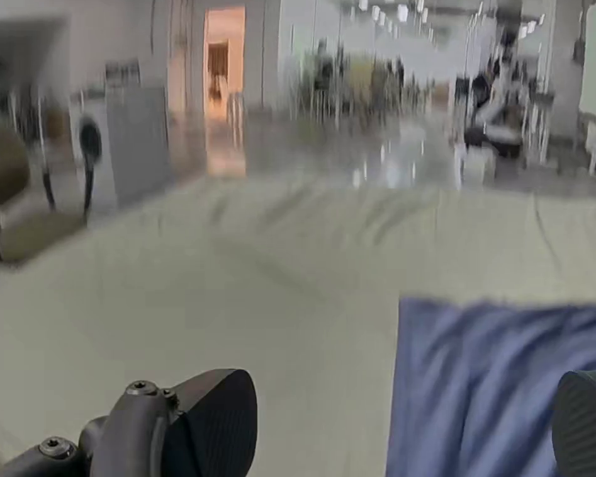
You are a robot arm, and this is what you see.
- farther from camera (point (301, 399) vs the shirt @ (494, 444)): Point (301, 399).
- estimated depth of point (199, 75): 284 in.
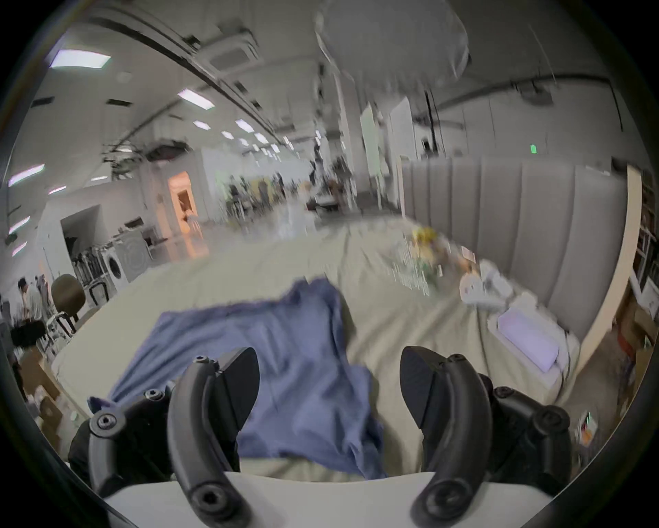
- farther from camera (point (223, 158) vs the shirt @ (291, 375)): Point (223, 158).
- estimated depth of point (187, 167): 215 in.
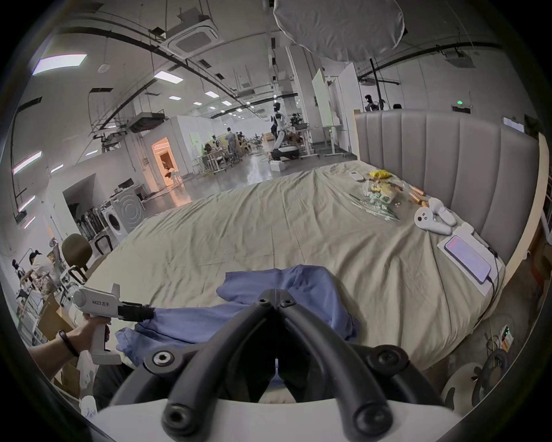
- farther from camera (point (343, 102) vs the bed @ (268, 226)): Point (343, 102).
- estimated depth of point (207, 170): 241 in.
